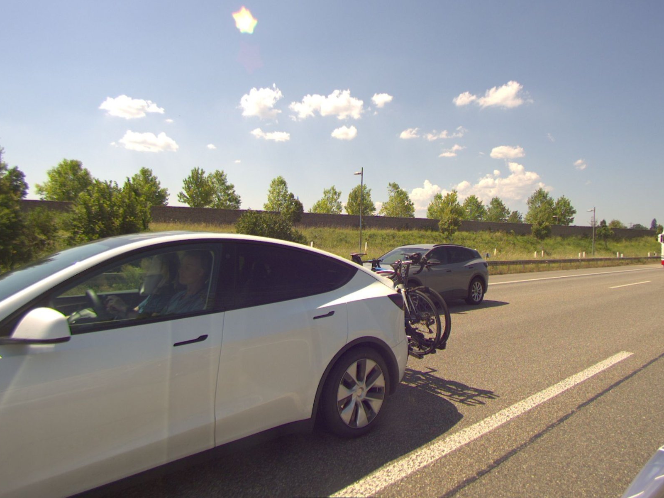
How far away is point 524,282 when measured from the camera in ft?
57.6

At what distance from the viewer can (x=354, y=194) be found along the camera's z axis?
5441 centimetres

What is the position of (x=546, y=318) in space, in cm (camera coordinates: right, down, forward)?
(451, 141, 858)

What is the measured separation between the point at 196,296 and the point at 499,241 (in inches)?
2416

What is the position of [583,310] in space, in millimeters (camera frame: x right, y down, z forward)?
(6167, 1441, 9995)

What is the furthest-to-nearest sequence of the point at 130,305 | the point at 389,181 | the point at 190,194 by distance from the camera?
1. the point at 389,181
2. the point at 190,194
3. the point at 130,305

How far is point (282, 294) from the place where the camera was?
4.23m

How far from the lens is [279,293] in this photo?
4193mm

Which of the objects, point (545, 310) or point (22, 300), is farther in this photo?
point (545, 310)

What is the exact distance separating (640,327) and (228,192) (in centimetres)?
6418

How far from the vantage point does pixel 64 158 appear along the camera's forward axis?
192 ft

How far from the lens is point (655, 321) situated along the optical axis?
8428 millimetres

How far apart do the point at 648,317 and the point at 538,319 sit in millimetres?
2654

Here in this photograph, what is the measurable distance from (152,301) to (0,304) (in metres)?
1.08

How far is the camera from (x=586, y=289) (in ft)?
48.4

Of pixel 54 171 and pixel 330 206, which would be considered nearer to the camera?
pixel 54 171

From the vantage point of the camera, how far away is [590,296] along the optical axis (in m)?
12.7

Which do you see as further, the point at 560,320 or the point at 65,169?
the point at 65,169

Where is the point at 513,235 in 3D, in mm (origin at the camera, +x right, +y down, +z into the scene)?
(28145, -2091, 63311)

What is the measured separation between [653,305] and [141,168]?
2549 inches

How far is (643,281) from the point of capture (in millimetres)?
18443

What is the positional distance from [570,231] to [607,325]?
74663 mm

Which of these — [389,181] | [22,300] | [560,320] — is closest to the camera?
[22,300]
